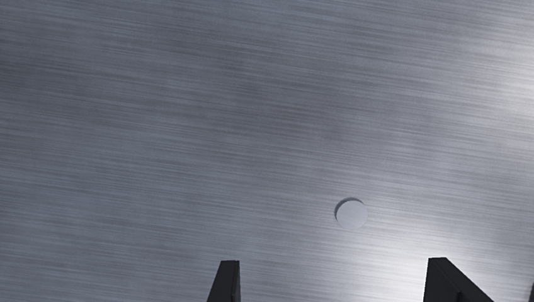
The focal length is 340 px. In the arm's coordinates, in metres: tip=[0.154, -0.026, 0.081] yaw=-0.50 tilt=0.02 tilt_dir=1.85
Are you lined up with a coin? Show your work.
Coin: at (351, 214)
Where the gripper would land: (301, 179)
Gap right in the image ≈ 0.033 m
Gap up in the image ≈ -0.025 m
Image right, in the arm's axes = (cos(yaw), sin(yaw)) = (cos(-0.50), sin(-0.50)) = (0.878, -0.479)
Image up, in the arm's axes = (-sin(yaw), cos(yaw)) = (0.479, 0.878)
Move = gap right × image right + gap up × image up = 0.033 × (0.878, -0.479) + (-0.025) × (0.479, 0.878) = (0.017, -0.038) m
Target = tip + move = (0.154, -0.026) + (0.017, -0.038) = (0.171, -0.064) m
Length of the move = √(0.017² + (-0.038)²) = 0.042 m
Lined up (within 0.02 m)? 0.042 ≥ 0.02, so no
